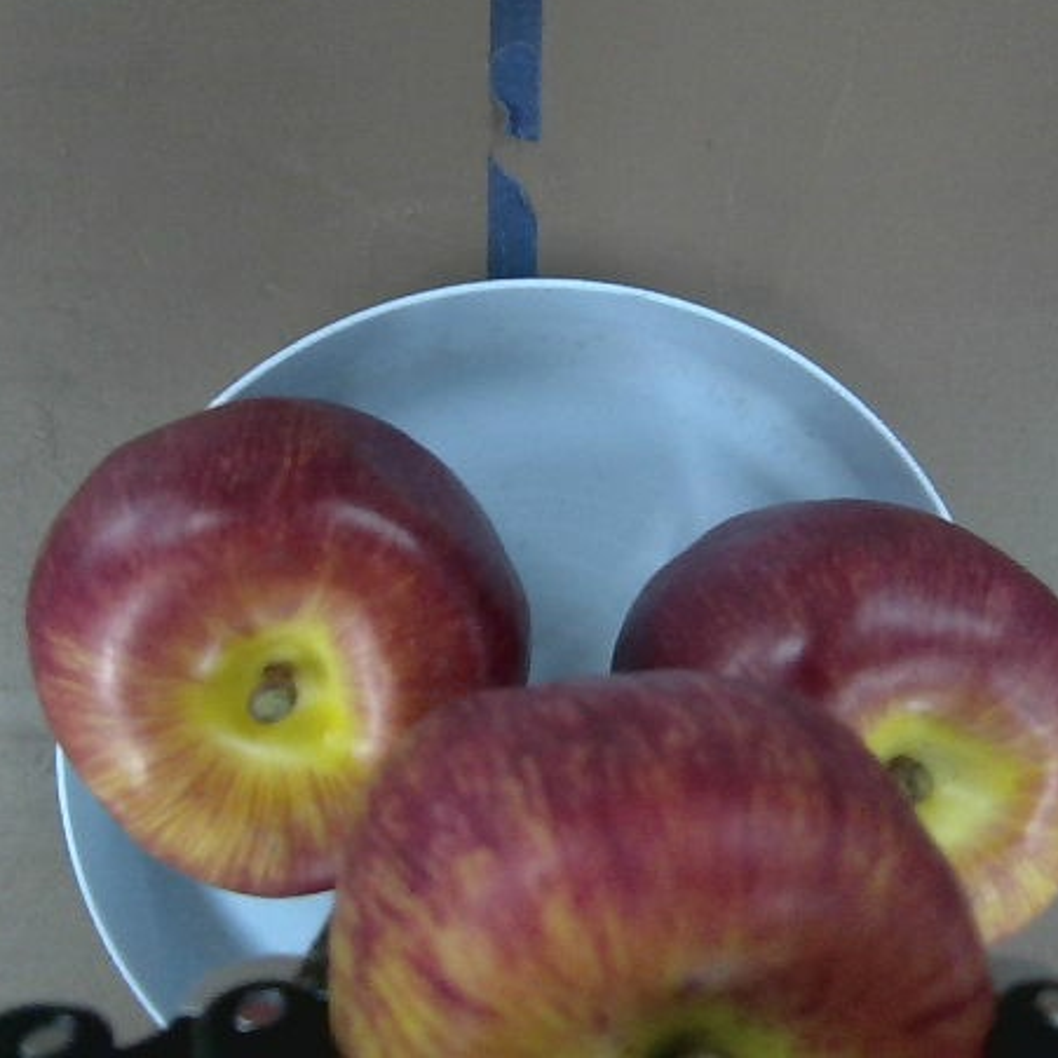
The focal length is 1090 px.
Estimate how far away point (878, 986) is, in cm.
10.1
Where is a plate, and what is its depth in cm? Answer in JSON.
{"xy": [611, 418], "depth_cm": 21.6}
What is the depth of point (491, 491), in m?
0.219
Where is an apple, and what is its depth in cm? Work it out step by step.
Position in the image: (273, 578)
Endpoints: (97, 797), (428, 451)
Apparent size = sqrt((428 - 97)^2 + (797 - 451)^2) = 479 px
Physical size: about 7.1 cm
Depth = focal length * physical size / apparent size = 1090 * 7.1 / 479 = 16.2 cm
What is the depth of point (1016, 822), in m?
0.163
